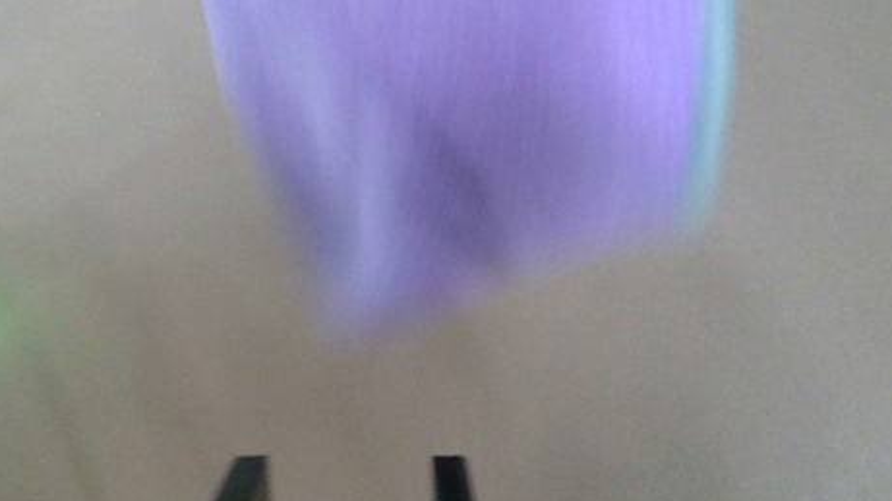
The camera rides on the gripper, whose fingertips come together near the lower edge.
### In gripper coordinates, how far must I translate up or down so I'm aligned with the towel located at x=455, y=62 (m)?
The gripper's vertical error to the towel located at x=455, y=62, expressed in its own frame, is 0.103 m up.

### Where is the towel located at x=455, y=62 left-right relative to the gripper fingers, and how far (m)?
For the towel located at x=455, y=62: 0.033 m to the right.

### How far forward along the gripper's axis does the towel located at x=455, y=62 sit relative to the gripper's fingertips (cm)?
Estimated 12.9 cm.

